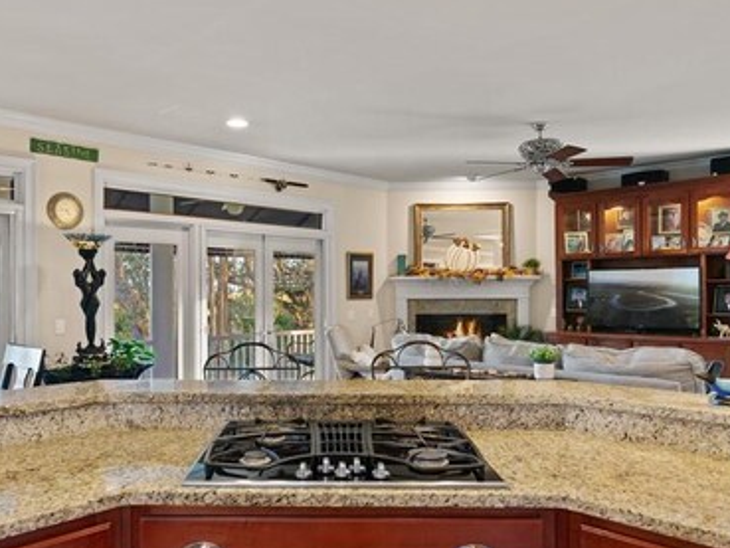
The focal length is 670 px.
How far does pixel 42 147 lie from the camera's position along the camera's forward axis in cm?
487

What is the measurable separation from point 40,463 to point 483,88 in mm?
3543

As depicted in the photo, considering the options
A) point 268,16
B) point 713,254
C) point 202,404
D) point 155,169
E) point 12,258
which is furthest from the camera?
point 713,254

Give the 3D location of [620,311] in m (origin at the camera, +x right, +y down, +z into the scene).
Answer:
(2.73, 0.42, 7.44)

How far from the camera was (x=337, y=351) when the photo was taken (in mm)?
6699

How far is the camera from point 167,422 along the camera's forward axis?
7.41ft

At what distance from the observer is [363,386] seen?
2403mm

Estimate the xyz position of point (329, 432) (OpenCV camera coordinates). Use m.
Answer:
(-0.11, 0.48, 2.00)

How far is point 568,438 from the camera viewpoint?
2176mm

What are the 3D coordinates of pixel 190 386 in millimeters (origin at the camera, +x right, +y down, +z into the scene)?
(-648, 419, 2412)

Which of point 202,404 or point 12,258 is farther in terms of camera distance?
point 12,258

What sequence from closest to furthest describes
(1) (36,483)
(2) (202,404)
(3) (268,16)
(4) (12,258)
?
(1) (36,483)
(2) (202,404)
(3) (268,16)
(4) (12,258)

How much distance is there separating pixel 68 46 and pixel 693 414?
3.27m

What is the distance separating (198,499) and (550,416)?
128 cm

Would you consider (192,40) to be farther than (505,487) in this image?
Yes

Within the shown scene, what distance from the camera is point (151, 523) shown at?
1.53 m

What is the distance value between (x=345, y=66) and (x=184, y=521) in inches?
117

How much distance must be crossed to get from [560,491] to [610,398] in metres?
0.74

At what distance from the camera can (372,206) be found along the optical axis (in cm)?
806

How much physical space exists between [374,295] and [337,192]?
1.33 meters

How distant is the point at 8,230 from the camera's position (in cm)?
472

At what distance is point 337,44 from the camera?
139 inches
